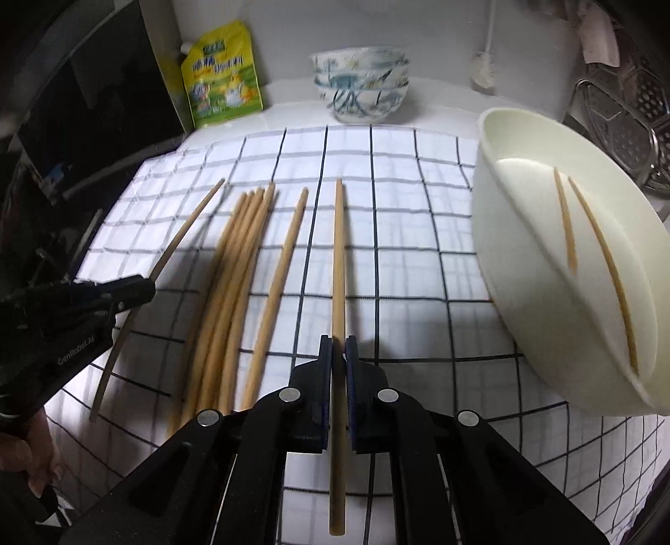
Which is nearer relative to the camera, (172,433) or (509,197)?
(509,197)

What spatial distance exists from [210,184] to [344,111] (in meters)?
0.171

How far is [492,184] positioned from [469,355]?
0.099 meters

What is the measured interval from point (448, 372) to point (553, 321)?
68mm

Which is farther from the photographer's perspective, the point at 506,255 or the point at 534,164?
the point at 534,164

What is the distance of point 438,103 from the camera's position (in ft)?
1.034

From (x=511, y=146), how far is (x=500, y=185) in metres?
0.157

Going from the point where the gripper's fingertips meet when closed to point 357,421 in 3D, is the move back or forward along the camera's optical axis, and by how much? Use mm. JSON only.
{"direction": "back", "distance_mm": 58}

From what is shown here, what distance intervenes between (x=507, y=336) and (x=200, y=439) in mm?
171

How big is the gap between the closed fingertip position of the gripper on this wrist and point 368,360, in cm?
2.1

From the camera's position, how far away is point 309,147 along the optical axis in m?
0.236

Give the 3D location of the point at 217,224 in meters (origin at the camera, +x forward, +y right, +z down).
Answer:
(0.201, -0.102, -0.052)

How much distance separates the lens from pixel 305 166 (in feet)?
0.746

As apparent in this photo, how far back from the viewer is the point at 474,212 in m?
0.165

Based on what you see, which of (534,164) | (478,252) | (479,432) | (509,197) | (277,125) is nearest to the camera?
(479,432)

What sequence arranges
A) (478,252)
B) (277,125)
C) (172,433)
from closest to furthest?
(172,433) < (478,252) < (277,125)

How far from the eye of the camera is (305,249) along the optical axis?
0.590ft

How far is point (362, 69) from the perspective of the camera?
7.55 inches

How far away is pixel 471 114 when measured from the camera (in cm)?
30.6

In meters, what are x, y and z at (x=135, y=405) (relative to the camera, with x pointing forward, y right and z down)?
(0.127, -0.143, 0.085)

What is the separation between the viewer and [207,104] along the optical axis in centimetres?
29.8

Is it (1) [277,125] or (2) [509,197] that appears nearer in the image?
(2) [509,197]

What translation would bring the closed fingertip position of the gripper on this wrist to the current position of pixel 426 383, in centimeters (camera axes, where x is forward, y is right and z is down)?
(0.2, 5.0, 1.8)

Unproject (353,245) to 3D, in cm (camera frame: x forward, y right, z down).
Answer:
(17.9, 1.2, -2.8)

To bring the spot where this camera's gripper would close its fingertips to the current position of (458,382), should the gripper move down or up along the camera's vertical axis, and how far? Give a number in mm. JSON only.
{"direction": "down", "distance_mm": 19}

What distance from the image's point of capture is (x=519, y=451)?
101 millimetres

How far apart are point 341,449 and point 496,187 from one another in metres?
0.146
